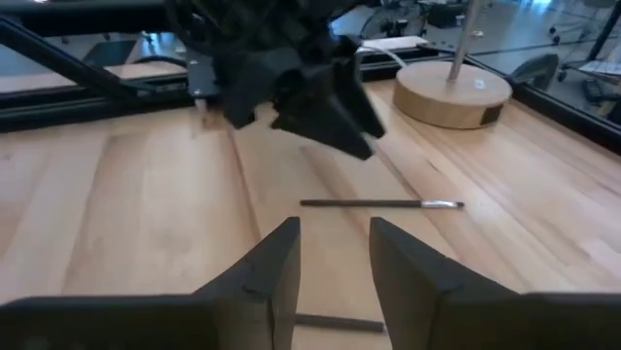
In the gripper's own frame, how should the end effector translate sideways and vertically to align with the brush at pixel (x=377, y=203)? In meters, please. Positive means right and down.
[0.050, 0.063]
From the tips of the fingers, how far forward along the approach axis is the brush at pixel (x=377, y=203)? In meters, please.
0.154
